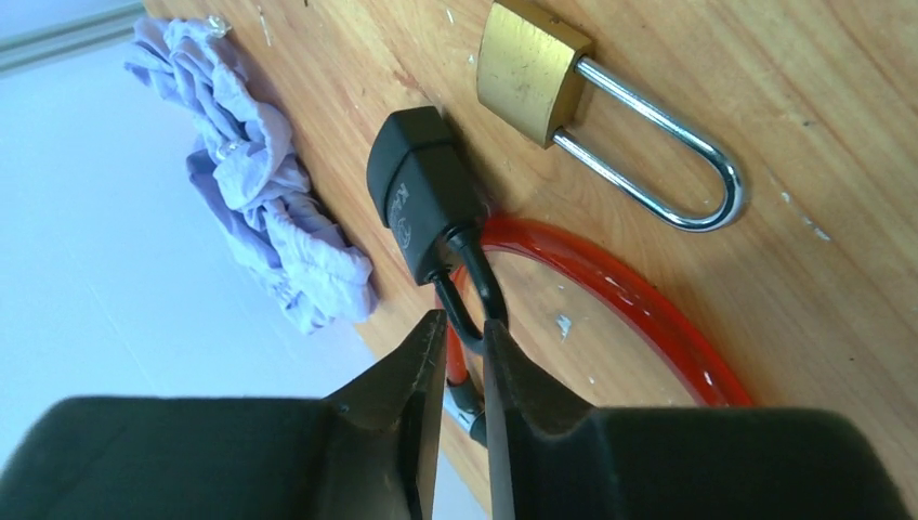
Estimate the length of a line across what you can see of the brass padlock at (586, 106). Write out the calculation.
Actual size ≈ 7.3 cm
Endpoints: (483, 35), (738, 212)
Size in pixels = √((738 - 483)² + (212 - 35)²) = 310 px
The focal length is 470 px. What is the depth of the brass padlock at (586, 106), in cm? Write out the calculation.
Depth = focal length · actual size / size in pixels = 470 · 7.3 / 310 = 11.1 cm
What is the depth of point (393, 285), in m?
0.365
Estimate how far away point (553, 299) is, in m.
0.185
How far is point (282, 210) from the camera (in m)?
0.370
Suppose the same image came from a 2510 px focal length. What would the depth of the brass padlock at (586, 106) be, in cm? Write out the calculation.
Depth = focal length · actual size / size in pixels = 2510 · 7.3 / 310 = 59.1 cm
